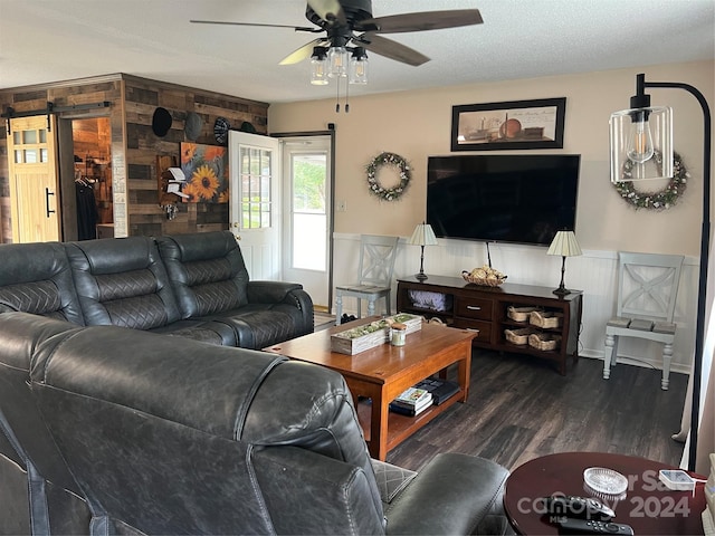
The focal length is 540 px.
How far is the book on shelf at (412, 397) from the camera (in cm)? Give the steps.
Opposite edges: (393, 401), (431, 394)
Actual span: about 22.6 cm
Span in pixels = sqrt((431 - 393)^2 + (401 - 394)^2) = 39 px
Depth = focal length * actual span / span in pixels = 540 * 22.6 / 39 = 312.9 cm
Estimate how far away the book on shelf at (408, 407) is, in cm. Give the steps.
Opposite edges: (389, 408), (432, 405)
Actual span: about 24.8 cm
Span in pixels = sqrt((432 - 389)^2 + (408 - 405)^2) = 43 px
Depth = focal length * actual span / span in pixels = 540 * 24.8 / 43 = 311.4 cm
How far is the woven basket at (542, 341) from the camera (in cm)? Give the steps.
Opposite edges: (527, 339), (558, 343)
Actual span: about 26.0 cm
Span in pixels = sqrt((558 - 527)^2 + (343 - 339)^2) = 31 px
Depth = focal length * actual span / span in pixels = 540 * 26.0 / 31 = 452.9 cm
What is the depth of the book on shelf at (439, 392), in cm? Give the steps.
Opposite edges: (415, 386), (458, 388)
Actual span: about 28.0 cm
Span in pixels = sqrt((458 - 415)^2 + (388 - 386)^2) = 43 px
Depth = focal length * actual span / span in pixels = 540 * 28.0 / 43 = 351.6 cm
